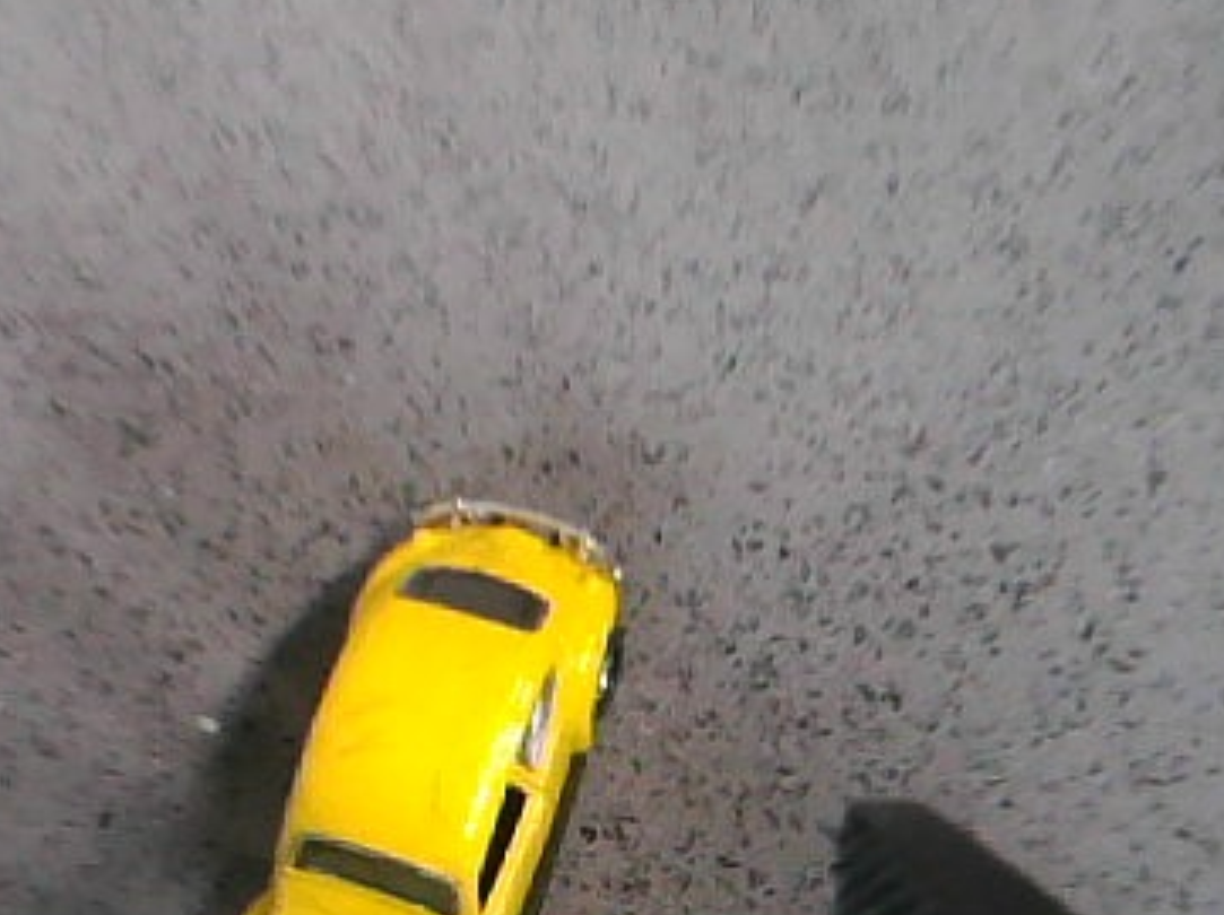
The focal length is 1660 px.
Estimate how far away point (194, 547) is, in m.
0.353
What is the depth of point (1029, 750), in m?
0.307
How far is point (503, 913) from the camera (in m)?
0.281
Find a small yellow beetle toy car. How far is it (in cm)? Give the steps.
Position in the image: (418, 831)
Opposite edges: (291, 784), (539, 867)
Size in pixels = sqrt((539 - 291)^2 + (867 - 784)^2) = 262 px
Physical size: about 4.5 cm
Distance from the camera = focal length * physical size / size in pixels = 1660 * 4.5 / 262 = 28.5 cm
